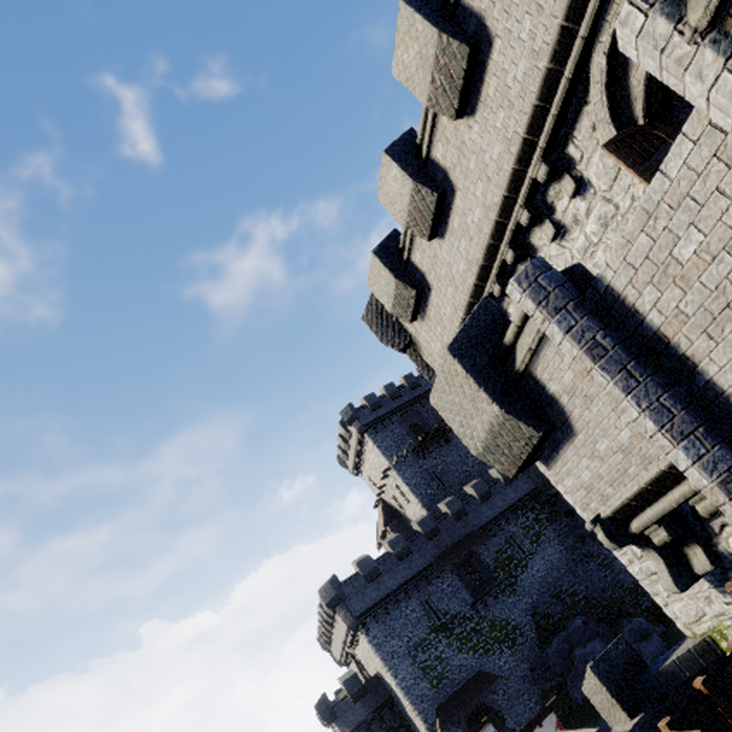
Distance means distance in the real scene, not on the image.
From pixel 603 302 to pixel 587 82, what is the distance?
4.92 meters

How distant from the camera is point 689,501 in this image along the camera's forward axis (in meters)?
5.71

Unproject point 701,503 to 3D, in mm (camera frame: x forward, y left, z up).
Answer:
(5617, -3764, -1527)

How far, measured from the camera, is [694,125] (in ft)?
15.2

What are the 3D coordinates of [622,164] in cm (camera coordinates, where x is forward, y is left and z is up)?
(850, -402, 309)

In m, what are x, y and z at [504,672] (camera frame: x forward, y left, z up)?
(38.45, -10.55, -23.13)

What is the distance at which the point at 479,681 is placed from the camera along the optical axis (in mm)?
37738

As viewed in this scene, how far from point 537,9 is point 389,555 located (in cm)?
3980

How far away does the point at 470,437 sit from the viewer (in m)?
8.06

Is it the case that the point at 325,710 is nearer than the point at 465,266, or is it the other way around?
the point at 465,266

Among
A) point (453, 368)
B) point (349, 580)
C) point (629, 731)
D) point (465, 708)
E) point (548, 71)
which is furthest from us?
point (349, 580)

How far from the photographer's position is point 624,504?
6447 millimetres

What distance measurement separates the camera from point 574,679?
117 ft

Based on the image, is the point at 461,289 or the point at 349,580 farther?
the point at 349,580

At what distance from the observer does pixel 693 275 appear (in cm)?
511

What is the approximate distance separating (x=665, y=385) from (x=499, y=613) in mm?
41193

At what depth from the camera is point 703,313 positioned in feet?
16.9

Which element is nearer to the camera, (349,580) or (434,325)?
(434,325)

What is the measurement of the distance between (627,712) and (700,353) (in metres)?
11.0

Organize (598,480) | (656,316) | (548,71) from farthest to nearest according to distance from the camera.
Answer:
(548,71)
(598,480)
(656,316)

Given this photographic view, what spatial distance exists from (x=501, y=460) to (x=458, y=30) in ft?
25.5

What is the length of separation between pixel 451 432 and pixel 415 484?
736 cm

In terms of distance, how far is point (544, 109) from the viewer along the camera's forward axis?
968cm
